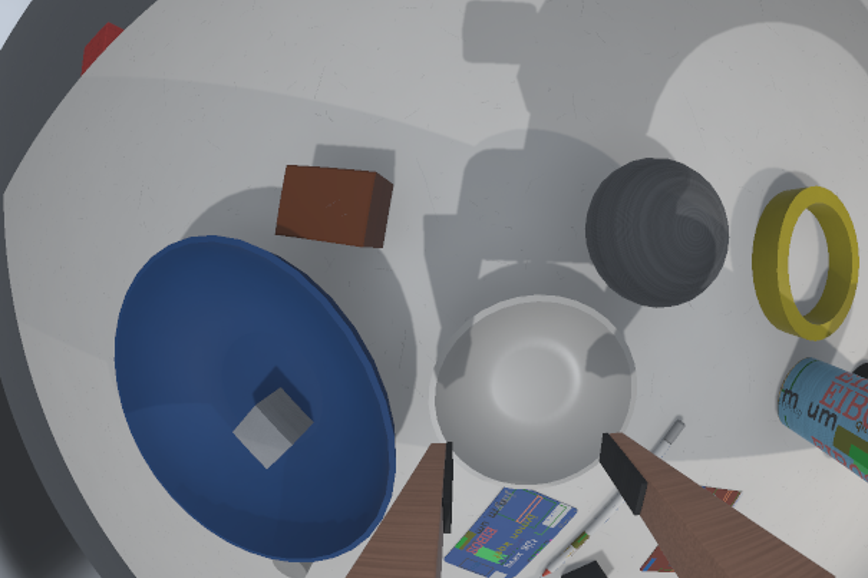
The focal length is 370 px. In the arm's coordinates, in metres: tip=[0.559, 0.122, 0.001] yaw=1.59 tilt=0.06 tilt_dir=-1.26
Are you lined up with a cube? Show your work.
Cube: at (273, 426)
Spot straight below the gripper: (517, 402)
Gap right in the picture ≈ -0.129 m
Gap up in the picture ≈ -0.008 m
Picture right, in the arm's axes = (cos(yaw), sin(yaw)) = (cos(1.59), sin(1.59)) = (-0.019, 1.000)
Picture up, in the arm's axes = (-sin(yaw), cos(yaw)) = (-1.000, -0.019)
Move = gap right × picture right + gap up × picture up = -0.129 × (-0.019, 1.000) + (-0.008) × (-1.000, -0.019) = (0.010, -0.129) m
New position = tip + move = (0.559, 0.122) + (0.010, -0.129) = (0.569, -0.007) m
Length of the move = √(0.010² + (-0.129)²) = 0.129 m
Lined up (within 0.02 m)? 0.129 ≥ 0.02, so no
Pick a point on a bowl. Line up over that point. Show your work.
Bowl: at (532, 390)
Spot straight below the gripper: (517, 402)
Gap right in the picture ≈ 0.008 m
Gap up in the picture ≈ 0.007 m
Picture right, in the arm's axes = (cos(yaw), sin(yaw)) = (cos(1.59), sin(1.59)) = (-0.019, 1.000)
Picture up, in the arm's axes = (-sin(yaw), cos(yaw)) = (-1.000, -0.019)
Move = gap right × picture right + gap up × picture up = 0.008 × (-0.019, 1.000) + 0.007 × (-1.000, -0.019) = (-0.007, 0.008) m
New position = tip + move = (0.559, 0.122) + (-0.007, 0.008) = (0.552, 0.130) m
Length of the move = √((-0.007)² + 0.008²) = 0.011 m
Lined up to begin with (within 0.02 m)? 0.011 < 0.02, so yes
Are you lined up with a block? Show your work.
Block: at (335, 205)
Spot straight below the gripper: (517, 402)
Gap right in the picture ≈ -0.082 m
Gap up in the picture ≈ 0.102 m
Picture right, in the arm's axes = (cos(yaw), sin(yaw)) = (cos(1.59), sin(1.59)) = (-0.019, 1.000)
Picture up, in the arm's axes = (-sin(yaw), cos(yaw)) = (-1.000, -0.019)
Move = gap right × picture right + gap up × picture up = -0.082 × (-0.019, 1.000) + 0.102 × (-1.000, -0.019) = (-0.100, -0.084) m
New position = tip + move = (0.559, 0.122) + (-0.100, -0.084) = (0.459, 0.038) m
Length of the move = √((-0.100)² + (-0.084)²) = 0.131 m
Lined up (within 0.02 m)? 0.131 ≥ 0.02, so no
